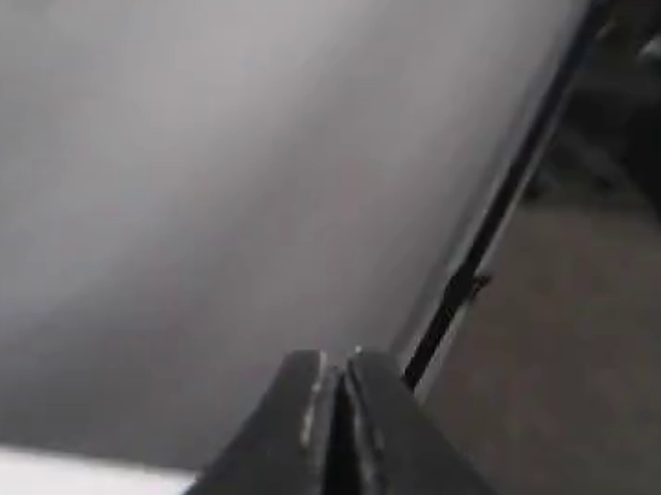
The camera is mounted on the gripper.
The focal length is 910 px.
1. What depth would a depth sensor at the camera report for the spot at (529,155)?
about 44.1 inches
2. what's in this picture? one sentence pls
A blurry close view of a large plain grey surface with a dark strip along its right side and dark gripper fingers at the bottom.
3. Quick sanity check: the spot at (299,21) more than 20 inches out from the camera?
yes
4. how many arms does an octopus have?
An octopus has eight arms.
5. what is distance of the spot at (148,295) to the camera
about 44.1 inches
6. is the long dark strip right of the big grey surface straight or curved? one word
Straight
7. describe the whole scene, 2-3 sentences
A smooth grey surface fills most of the blurry frame, with a bright white area at the bottom left. A dark diagonal strip with a paler edge runs down its right side, and beyond that is a dim brownish area with unclear dark shapes near the top. Dark gripper fingers poke in from the bottom.
